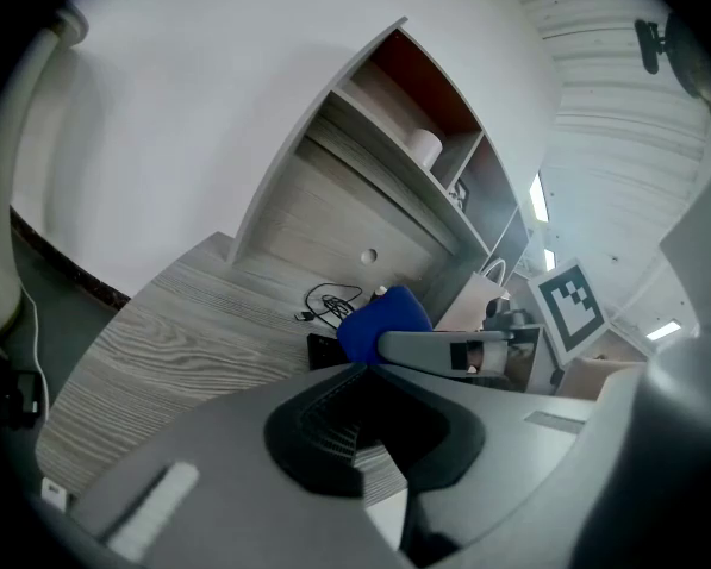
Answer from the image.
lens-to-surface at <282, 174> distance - 344 mm
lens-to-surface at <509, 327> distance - 106 mm
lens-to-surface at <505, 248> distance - 657 mm
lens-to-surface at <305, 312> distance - 281 mm
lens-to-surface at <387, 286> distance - 600 mm
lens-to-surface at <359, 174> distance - 396 mm
